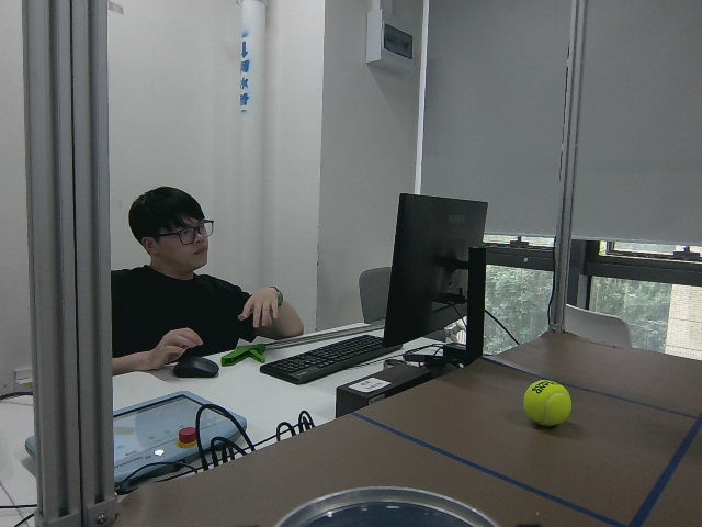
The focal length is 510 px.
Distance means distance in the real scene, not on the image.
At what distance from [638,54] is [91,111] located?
8.235 ft

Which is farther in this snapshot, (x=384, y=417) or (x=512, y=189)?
(x=512, y=189)

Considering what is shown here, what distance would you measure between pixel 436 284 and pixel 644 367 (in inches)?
18.53

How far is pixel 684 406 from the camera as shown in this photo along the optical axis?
0.86m

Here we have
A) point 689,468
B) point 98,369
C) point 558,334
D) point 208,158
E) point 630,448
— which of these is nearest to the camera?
point 98,369

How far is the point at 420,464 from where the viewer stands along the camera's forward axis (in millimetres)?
640

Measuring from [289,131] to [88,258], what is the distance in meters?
2.15

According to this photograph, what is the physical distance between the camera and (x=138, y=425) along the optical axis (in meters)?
0.88

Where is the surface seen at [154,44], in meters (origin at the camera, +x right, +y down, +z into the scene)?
(-0.914, -1.027, 2.359)

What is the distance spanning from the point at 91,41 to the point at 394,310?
0.73m

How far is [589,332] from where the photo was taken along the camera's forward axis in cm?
199.8

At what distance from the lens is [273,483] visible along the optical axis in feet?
1.92

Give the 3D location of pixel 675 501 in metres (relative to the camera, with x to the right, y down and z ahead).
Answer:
(0.369, 0.268, 0.576)

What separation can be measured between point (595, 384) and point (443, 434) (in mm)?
403

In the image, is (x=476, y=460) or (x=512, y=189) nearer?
(x=476, y=460)

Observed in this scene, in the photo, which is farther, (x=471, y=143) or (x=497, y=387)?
(x=471, y=143)

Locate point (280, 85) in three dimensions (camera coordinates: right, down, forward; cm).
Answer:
(-35.2, -89.8, 253.3)

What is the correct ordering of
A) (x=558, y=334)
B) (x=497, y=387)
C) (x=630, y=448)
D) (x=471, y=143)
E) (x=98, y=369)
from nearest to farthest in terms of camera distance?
(x=98, y=369), (x=630, y=448), (x=497, y=387), (x=558, y=334), (x=471, y=143)

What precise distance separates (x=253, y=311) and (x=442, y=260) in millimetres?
539

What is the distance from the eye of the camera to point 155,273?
1398 millimetres

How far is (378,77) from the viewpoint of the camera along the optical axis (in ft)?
8.80

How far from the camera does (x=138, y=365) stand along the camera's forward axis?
4.036 feet

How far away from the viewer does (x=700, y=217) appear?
2.17 m
